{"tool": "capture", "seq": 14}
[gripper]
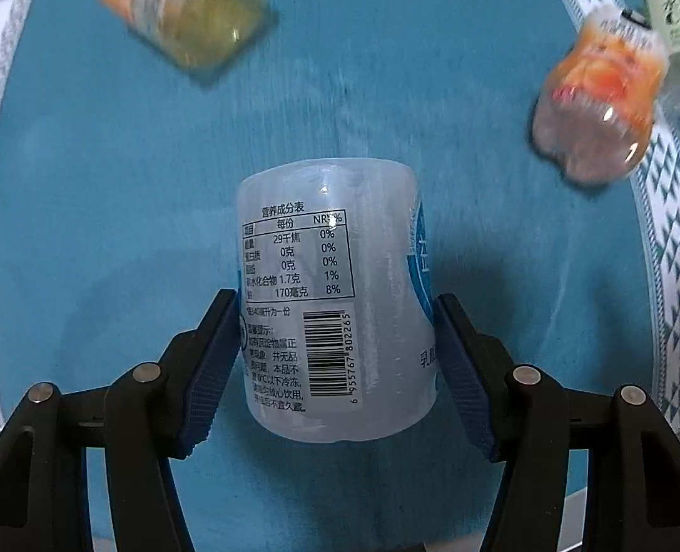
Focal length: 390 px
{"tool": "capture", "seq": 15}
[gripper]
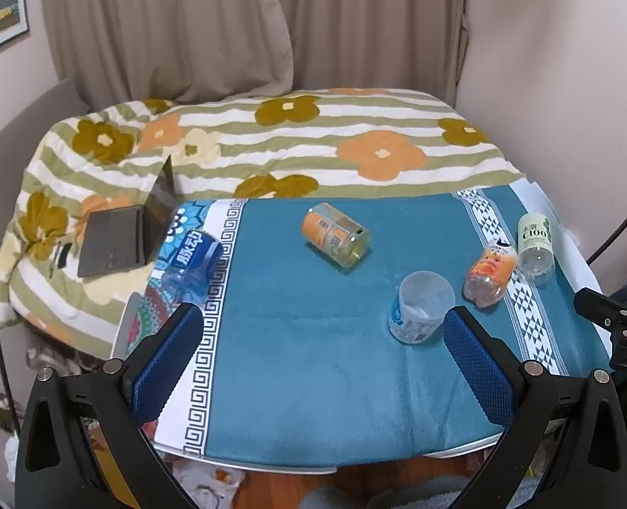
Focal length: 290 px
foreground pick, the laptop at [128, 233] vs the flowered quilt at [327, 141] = The laptop
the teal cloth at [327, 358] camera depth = 31.5 cm
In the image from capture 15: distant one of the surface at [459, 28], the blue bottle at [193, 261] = The surface at [459, 28]
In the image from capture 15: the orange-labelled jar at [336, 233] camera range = 35.6 cm
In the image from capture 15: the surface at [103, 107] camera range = 111.0 cm
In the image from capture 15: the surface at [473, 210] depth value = 44.2 cm
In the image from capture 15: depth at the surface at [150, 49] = 96.5 cm
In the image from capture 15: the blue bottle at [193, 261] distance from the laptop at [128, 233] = 53.9 cm
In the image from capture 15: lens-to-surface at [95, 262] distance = 60.1 cm
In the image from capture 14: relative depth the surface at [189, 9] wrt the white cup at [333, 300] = 3.5 cm
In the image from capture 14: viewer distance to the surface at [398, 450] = 16.2 cm
